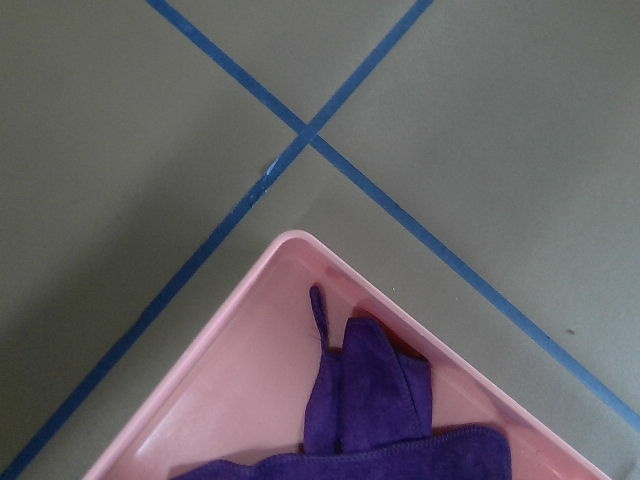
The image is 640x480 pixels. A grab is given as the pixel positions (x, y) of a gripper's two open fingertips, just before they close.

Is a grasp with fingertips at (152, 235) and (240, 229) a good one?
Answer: No

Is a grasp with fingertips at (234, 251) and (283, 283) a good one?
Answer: Yes

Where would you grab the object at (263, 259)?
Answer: [[243, 249], [279, 277]]

